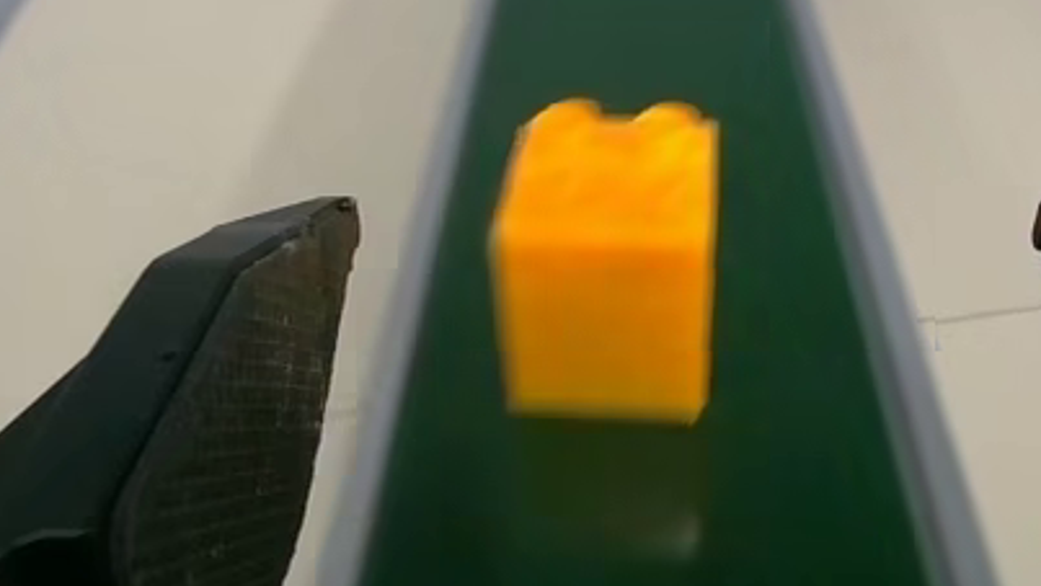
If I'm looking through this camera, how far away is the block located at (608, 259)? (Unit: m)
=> around 0.146m
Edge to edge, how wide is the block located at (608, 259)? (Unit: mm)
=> around 32mm
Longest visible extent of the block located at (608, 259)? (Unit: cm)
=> around 4.9cm
